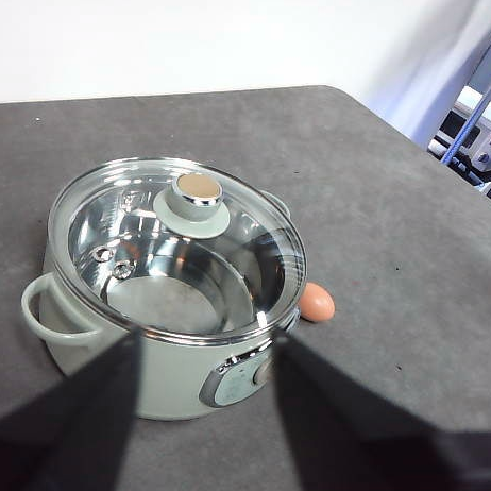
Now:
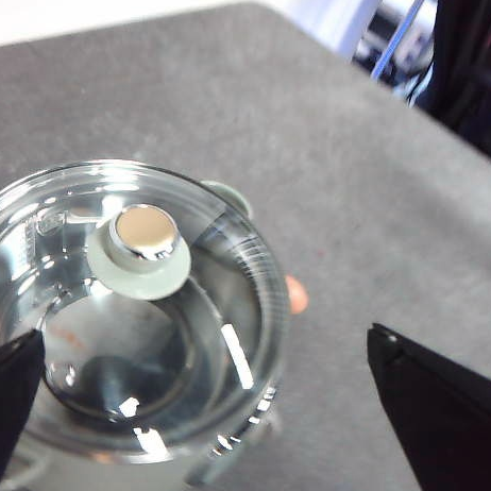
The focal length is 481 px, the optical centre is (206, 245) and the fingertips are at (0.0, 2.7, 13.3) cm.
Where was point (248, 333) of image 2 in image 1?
[268, 293]
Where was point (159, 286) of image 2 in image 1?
[203, 230]
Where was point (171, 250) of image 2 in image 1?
[214, 204]
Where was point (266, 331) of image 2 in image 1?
[285, 292]
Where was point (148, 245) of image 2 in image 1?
[198, 196]
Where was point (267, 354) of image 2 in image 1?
[281, 306]
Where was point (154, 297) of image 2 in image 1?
[198, 237]
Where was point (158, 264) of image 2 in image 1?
[204, 214]
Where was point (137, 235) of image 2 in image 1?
[192, 190]
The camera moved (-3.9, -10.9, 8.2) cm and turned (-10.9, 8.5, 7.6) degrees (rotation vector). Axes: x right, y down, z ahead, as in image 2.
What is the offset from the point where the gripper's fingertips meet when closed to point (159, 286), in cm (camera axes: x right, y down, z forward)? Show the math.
Same point in image 1: (203, 230)
Lens distortion: small
Corrected for the turn = (203, 230) rotated by (10.9, -8.5, -7.6) degrees = (122, 141)
Disparity in y = 141 - 286 = -145 px
Pixels from centre = 141 - 245 = -104 px
Depth = (focal length * move down - pixels from centre * move ahead) / disparity = (481 * (-10.9) - (-104) * 8.2) / (-145) = (-5242.9 - (-852.8)) / (-145) = -4390.1 / (-145) = 30.3 cm
Right of the camera = (x - centre x) * depth / focal length = (159 - 206) * 30.3 / 481 = -3.0 cm
Down from the camera = (y - centre y) * depth / focal length = (286 - 245) * 30.3 / 481 = 2.6 cm
From the fingertips = (right, down, depth) - fingertips = (-3.0, 2.6, 30.3) - (0.0, 2.7, 13.3) = (-3.0, -0.1, 17.0) cm
If I closed now, would that point be between the fingertips? no
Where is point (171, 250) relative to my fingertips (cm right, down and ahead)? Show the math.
Same point in image 1: (214, 204)
Lens distortion: small
Corrected for the turn = (214, 204) rotated by (10.9, -8.5, -7.6) degrees = (129, 113)
Disparity in y = 113 - 250 = -137 px
Pixels from centre = 113 - 245 = -132 px
Depth = (focal length * move down - pixels from centre * move ahead) / disparity = (481 * (-10.9) - (-132) * 8.2) / (-137) = (-5242.9 - (-1082.4)) / (-137) = -4160.5 / (-137) = 30.4 cm
Right of the camera = (x - centre x) * depth / focal length = (171 - 206) * 30.4 / 481 = -2.2 cm
Down from the camera = (y - centre y) * depth / focal length = (250 - 245) * 30.4 / 481 = 0.3 cm
From the fingertips = (right, down, depth) - fingertips = (-2.2, 0.3, 30.4) - (0.0, 2.7, 13.3) = (-2.2, -2.4, 17.1) cm
If I closed now, would that point be between the fingertips? no
